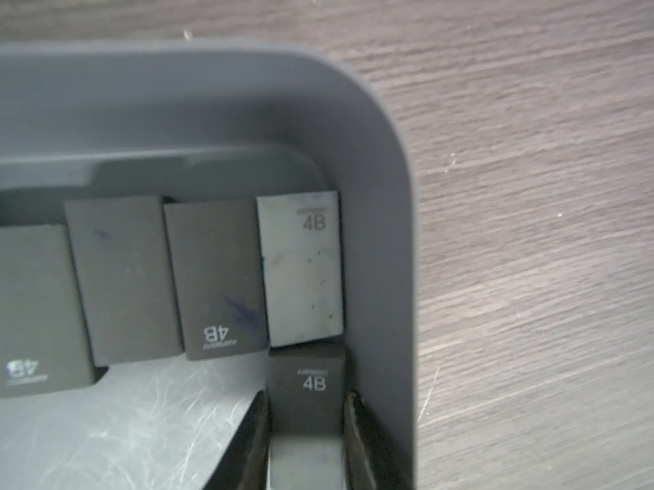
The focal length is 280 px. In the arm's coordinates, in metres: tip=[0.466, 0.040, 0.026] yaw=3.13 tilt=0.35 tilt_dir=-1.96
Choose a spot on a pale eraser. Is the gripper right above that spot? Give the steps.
Pale eraser: at (301, 263)
Where the gripper would land: (316, 403)
Offset right in the picture ≈ -0.006 m
Offset up in the picture ≈ 0.047 m
Picture right, in the arm's axes = (cos(yaw), sin(yaw)) = (cos(3.13), sin(3.13)) = (-1.000, 0.012)
Picture up, in the arm's axes = (-sin(yaw), cos(yaw)) = (-0.012, -1.000)
Move = offset right × picture right + offset up × picture up = -0.006 × (-1.000, 0.012) + 0.047 × (-0.012, -1.000) = (0.005, -0.047) m
New position = tip + move = (0.466, 0.040) + (0.005, -0.047) = (0.471, -0.007) m
Length of the move = √(0.005² + (-0.047)²) = 0.047 m
Lined up (within 0.02 m)? 0.047 ≥ 0.02, so no
